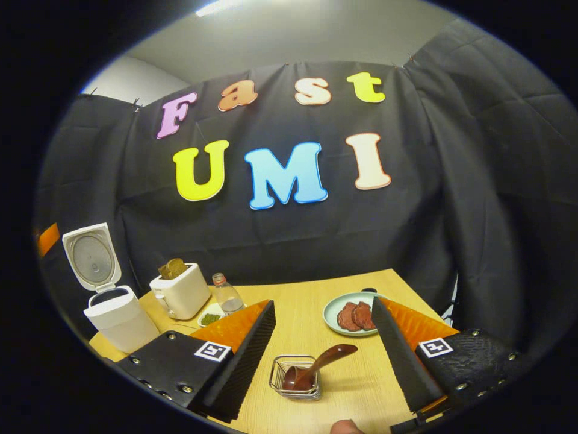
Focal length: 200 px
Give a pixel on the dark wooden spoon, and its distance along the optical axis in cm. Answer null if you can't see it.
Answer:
(338, 352), 17cm
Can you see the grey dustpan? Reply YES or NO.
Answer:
NO.
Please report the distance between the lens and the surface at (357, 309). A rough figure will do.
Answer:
44cm.
